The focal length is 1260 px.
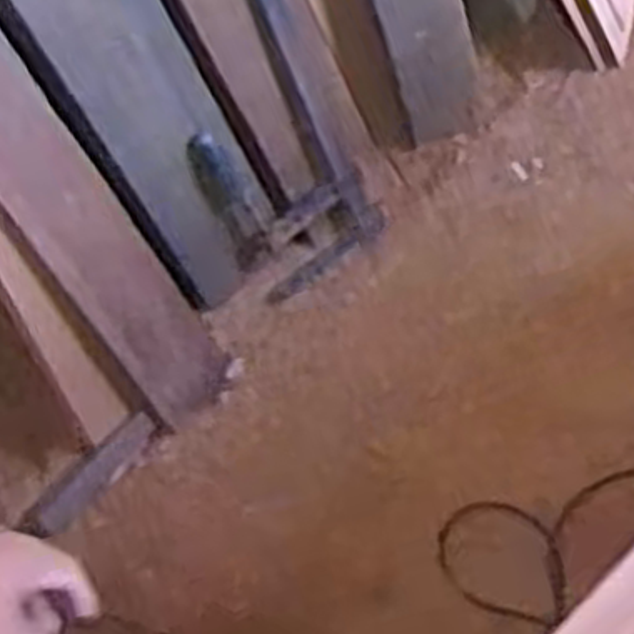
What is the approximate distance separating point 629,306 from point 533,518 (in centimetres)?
33.5

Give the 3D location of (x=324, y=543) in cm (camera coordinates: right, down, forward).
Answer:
(0.9, 28.2, 162.5)

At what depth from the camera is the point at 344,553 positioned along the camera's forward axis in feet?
5.289

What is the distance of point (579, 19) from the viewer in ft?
6.069

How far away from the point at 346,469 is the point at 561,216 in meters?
0.472

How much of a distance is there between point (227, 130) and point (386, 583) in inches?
23.68

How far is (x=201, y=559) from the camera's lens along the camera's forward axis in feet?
5.377

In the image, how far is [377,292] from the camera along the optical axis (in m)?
1.801

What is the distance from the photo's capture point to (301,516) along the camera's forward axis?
5.408ft

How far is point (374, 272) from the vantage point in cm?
180.1

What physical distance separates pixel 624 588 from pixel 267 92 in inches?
37.13

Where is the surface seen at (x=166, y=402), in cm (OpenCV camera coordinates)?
(-19.3, 10.8, 162.1)

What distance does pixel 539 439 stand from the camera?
1622 mm

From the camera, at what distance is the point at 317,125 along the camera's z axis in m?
1.657

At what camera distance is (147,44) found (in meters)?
1.520

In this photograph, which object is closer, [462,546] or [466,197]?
[462,546]

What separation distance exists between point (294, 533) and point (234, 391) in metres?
0.216

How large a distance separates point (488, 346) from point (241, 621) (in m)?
0.477

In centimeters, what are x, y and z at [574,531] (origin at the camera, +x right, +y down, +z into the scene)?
(30.9, 25.4, 155.1)

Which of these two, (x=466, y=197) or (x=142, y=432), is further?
(x=466, y=197)
